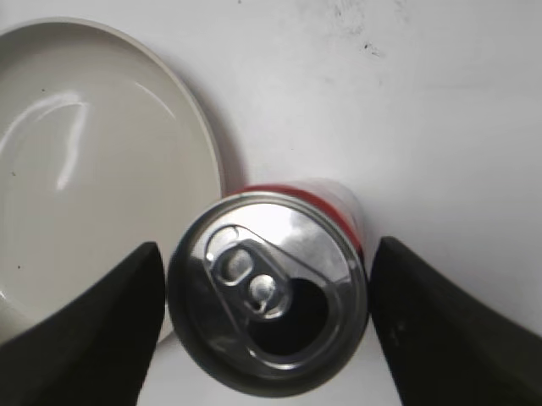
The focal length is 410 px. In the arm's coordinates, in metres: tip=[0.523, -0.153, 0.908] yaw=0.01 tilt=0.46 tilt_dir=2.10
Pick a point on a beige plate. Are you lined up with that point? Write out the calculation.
Beige plate: pixel (110, 169)
Spot straight below the gripper: (268, 274)
Error right in the image ≈ -0.134 m
Error up in the image ≈ 0.032 m
Image right, in the arm's axes = (cos(yaw), sin(yaw)) = (cos(0.01), sin(0.01)) = (1.000, 0.010)
Image up, in the arm's axes = (-sin(yaw), cos(yaw)) = (-0.010, 1.000)
Move = error right × image right + error up × image up = -0.134 × (1.000, 0.010) + 0.032 × (-0.010, 1.000) = (-0.134, 0.031) m
New position = tip + move = (0.523, -0.153) + (-0.134, 0.031) = (0.389, -0.122) m
Length of the move = √((-0.134)² + 0.031²) = 0.138 m
Lined up (within 0.02 m)? 0.138 ≥ 0.02, so no
